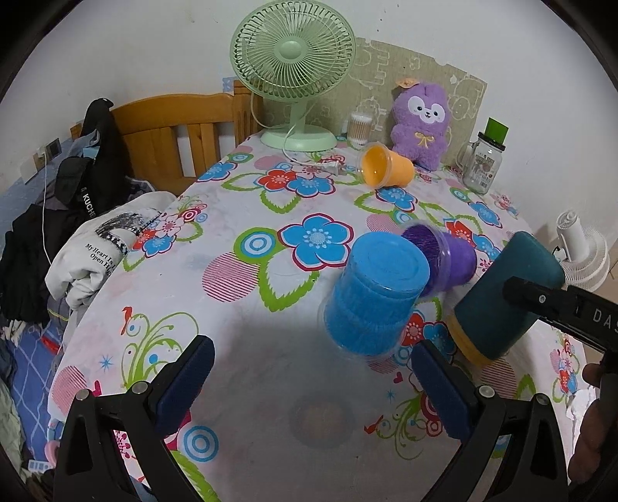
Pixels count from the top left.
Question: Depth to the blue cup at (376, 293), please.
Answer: 132 mm.

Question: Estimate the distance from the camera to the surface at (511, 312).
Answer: 129 mm.

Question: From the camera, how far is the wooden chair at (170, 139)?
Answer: 579 mm.

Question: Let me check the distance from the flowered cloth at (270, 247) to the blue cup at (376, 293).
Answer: 150 mm.

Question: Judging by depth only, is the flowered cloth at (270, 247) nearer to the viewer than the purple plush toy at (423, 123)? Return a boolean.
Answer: True

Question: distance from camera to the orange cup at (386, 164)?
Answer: 326 mm.

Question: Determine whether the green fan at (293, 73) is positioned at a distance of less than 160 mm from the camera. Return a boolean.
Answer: False

